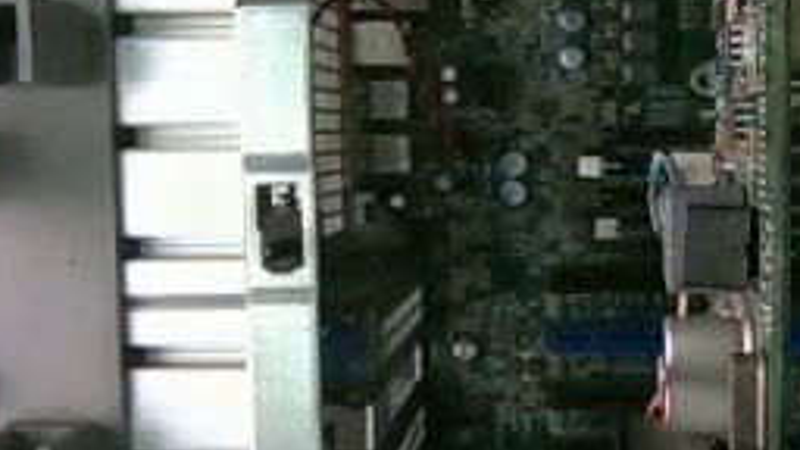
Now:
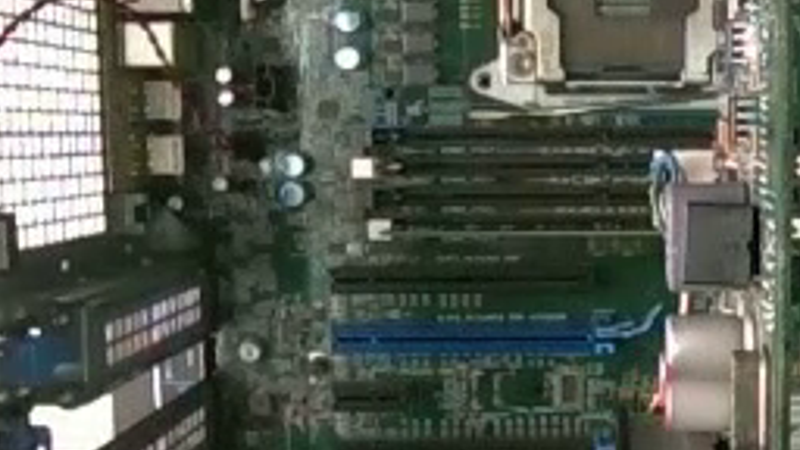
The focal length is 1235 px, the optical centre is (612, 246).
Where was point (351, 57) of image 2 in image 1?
[575, 56]
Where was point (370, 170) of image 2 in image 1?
[597, 168]
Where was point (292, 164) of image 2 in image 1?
[513, 162]
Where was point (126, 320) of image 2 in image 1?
[391, 318]
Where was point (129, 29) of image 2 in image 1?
[370, 28]
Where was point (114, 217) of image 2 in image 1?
[348, 215]
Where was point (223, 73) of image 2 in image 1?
[448, 72]
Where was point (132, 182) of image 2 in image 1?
[361, 181]
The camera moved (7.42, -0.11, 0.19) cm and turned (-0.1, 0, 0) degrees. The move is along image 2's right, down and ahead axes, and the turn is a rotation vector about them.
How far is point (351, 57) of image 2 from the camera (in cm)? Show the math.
In image 1: (575, 56)
Lens distortion: small
Corrected for the turn = (575, 56) rotated by (0.1, 0, 0) degrees = (575, 54)
Parallax in x = 575 - 351 = 224 px
Pixels from centre = 575 - 612 = -37 px
Depth = (focal length * move right - pixels from centre * move ahead) / parallax = (1235 * 7.42 - (-37) * 0.19) / 224 = (9163.7 - (-7.03)) / 224 = 9170.73 / 224 = 40.9 cm
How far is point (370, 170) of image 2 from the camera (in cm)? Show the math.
In image 1: (597, 168)
Lens distortion: small
Corrected for the turn = (597, 168) rotated by (0.1, 0, 0) degrees = (597, 166)
Parallax in x = 597 - 370 = 227 px
Pixels from centre = 597 - 612 = -15 px
Depth = (focal length * move right - pixels from centre * move ahead) / parallax = (1235 * 7.42 - (-15) * 0.19) / 227 = (9163.7 - (-2.85)) / 227 = 9166.55 / 227 = 40.4 cm
